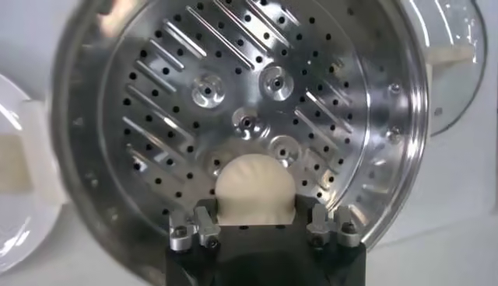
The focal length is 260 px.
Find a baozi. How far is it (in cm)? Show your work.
Location: (254, 190)
Edge pixels: (215, 189), (296, 189)
Apparent size = 296 - 215 = 81 px
Actual size ~ 7.3 cm
Depth = focal length * actual size / apparent size = 260 * 7.3 / 81 = 23.4 cm
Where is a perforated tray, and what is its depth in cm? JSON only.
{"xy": [187, 132], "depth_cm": 25.6}
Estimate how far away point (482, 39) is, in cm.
49.4
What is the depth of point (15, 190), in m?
0.357
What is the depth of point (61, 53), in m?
0.160
